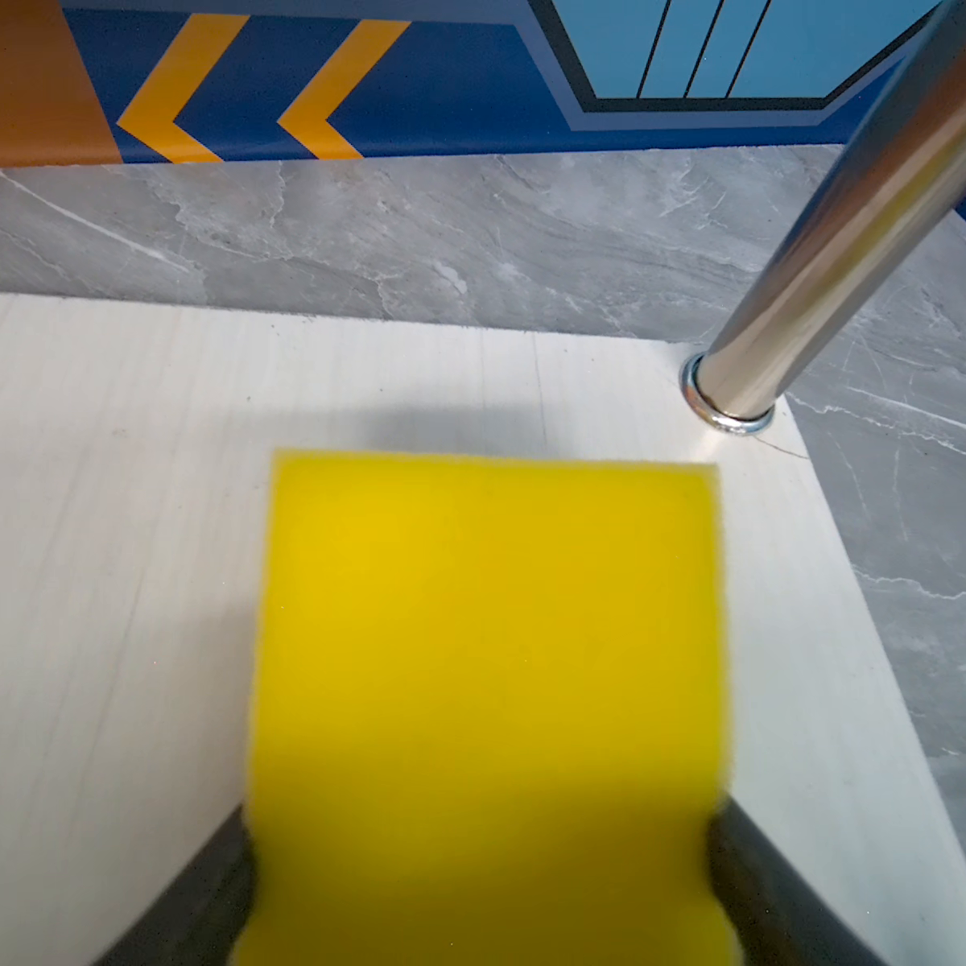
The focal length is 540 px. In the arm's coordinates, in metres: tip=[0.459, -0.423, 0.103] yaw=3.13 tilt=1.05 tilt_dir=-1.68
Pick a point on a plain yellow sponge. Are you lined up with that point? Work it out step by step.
Plain yellow sponge: pixel (487, 637)
Spot straight below the gripper: (482, 786)
Error right in the picture ≈ -0.005 m
Error up in the picture ≈ 0.014 m
Picture right, in the arm's axes = (cos(yaw), sin(yaw)) = (cos(3.13), sin(3.13)) = (-1.000, 0.012)
Picture up, in the arm's axes = (-sin(yaw), cos(yaw)) = (-0.012, -1.000)
Move = error right · picture right + error up · picture up = -0.005 · (-1.000, 0.012) + 0.014 · (-0.012, -1.000) = (0.005, -0.014) m
Goal = tip + move = (0.459, -0.423) + (0.005, -0.014) = (0.464, -0.437) m
Distance to move = √(0.005² + (-0.014)²) = 0.015 m
Lined up (within 0.02 m)? 0.015 < 0.02, so yes
